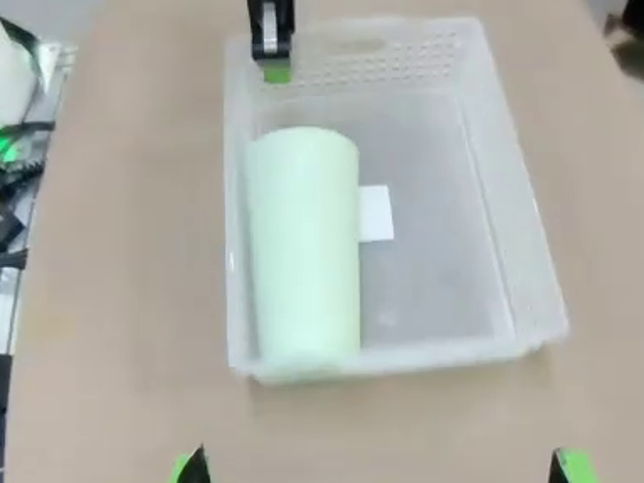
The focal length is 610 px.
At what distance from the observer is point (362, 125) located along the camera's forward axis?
54.8 centimetres

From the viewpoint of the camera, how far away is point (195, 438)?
1.336 ft

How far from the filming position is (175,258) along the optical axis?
48.6 cm

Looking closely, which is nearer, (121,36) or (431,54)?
(431,54)

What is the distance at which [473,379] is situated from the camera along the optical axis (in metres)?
0.418

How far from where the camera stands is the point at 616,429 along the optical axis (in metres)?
0.388

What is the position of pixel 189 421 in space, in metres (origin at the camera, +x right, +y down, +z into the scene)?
(-0.096, 0.126, 0.414)

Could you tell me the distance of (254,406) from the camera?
41.8cm

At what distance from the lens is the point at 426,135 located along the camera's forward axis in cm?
53.7

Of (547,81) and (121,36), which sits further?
(121,36)

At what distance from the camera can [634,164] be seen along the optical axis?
1.684ft

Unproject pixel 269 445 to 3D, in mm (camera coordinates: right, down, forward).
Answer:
(-37, 138, 402)

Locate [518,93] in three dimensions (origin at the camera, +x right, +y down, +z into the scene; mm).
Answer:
(189, -146, 563)

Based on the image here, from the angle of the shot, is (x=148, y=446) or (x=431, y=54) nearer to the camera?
(x=148, y=446)

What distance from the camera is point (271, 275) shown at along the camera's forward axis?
0.385m

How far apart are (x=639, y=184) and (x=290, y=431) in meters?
0.372

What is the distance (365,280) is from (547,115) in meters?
0.248

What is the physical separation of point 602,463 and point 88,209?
0.466 m

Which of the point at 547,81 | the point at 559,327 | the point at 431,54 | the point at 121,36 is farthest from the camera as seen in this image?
the point at 121,36

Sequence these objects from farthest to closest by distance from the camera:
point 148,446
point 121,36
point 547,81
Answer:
1. point 121,36
2. point 547,81
3. point 148,446

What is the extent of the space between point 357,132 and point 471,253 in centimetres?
15.6

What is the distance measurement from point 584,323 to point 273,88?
1.162 feet

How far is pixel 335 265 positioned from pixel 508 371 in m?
0.151
